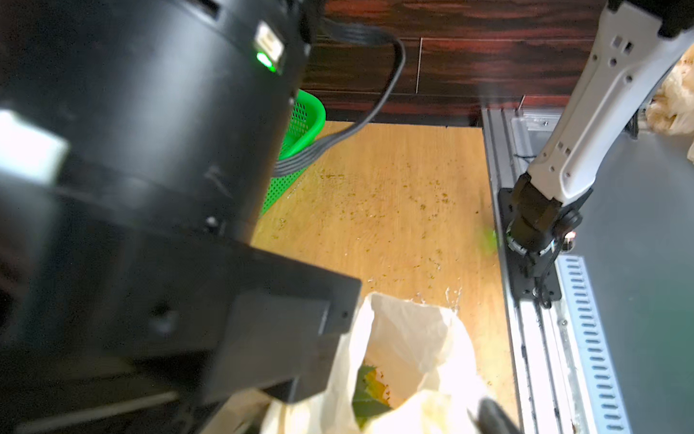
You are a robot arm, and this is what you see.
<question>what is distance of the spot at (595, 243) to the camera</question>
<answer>About 0.489 m</answer>
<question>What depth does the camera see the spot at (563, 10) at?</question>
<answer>About 0.526 m</answer>
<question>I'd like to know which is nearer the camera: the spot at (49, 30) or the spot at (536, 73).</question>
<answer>The spot at (49, 30)</answer>
